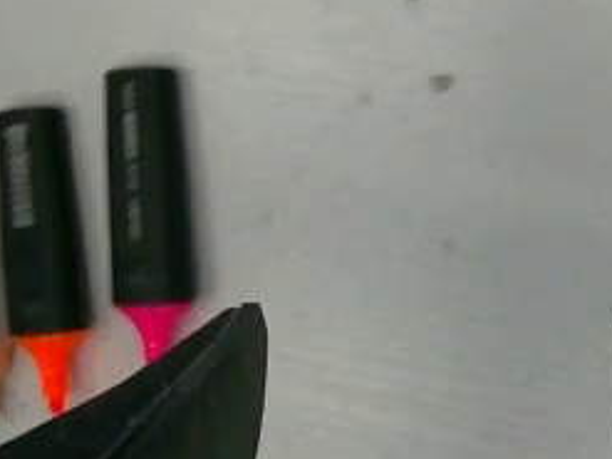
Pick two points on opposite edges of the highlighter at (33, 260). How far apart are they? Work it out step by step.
Physical size ≈ 2.4 cm
Opposite edges: (5, 263), (84, 256)
Apparent size = √((84 - 5)² + (263 - 256)²) = 79 px
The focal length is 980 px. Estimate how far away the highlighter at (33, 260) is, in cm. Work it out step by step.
Distance from the camera = focal length · physical size / apparent size = 980 · 2.4 / 79 = 29.8 cm
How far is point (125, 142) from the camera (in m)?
0.297
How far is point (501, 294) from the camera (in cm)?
27.9
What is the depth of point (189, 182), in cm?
30.4
